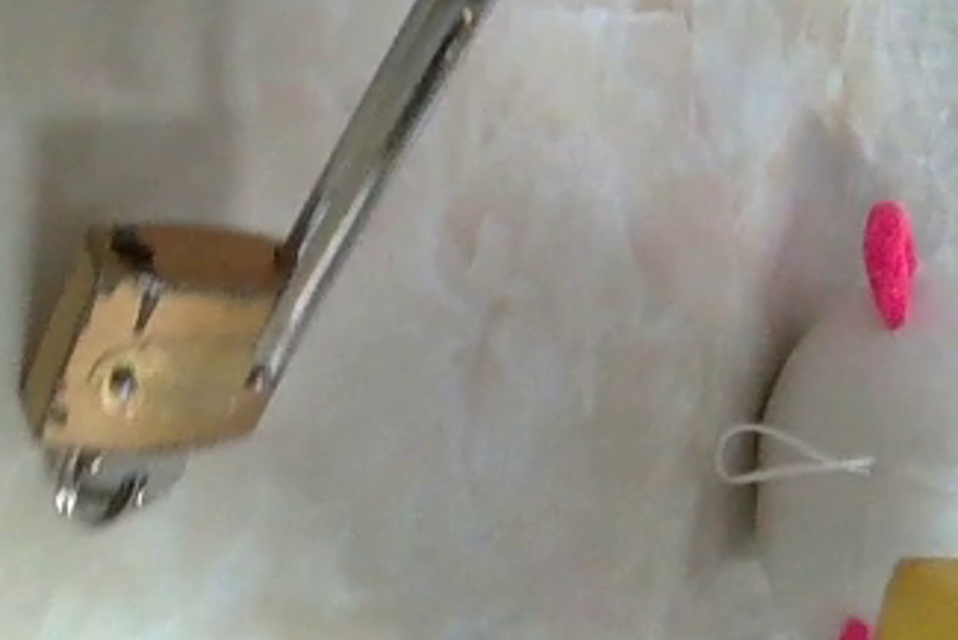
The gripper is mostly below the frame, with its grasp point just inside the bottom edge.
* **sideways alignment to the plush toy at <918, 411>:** right 14.3 cm
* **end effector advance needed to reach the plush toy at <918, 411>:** 18.5 cm
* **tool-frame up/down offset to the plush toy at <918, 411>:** down 11.9 cm
